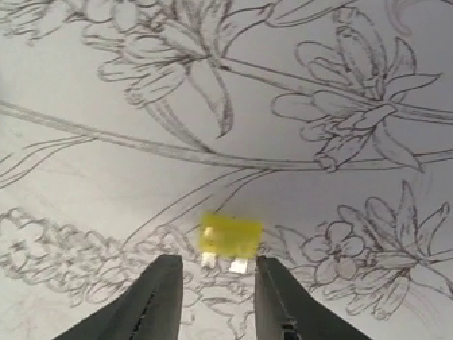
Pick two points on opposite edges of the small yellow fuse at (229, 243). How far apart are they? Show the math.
Real size: about 1.9 cm
Opposite edges: (198, 238), (258, 249)
Size in pixels = sqrt((258 - 198)^2 + (249 - 238)^2) = 61 px
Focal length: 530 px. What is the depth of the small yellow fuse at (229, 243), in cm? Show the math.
Distance from the camera = focal length * real size / size in pixels = 530 * 1.9 / 61 = 16.5 cm
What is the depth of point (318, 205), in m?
0.165
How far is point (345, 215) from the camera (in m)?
0.166
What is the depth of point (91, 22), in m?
0.146
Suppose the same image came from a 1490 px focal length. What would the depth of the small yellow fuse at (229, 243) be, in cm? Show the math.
Distance from the camera = focal length * real size / size in pixels = 1490 * 1.9 / 61 = 46.4 cm
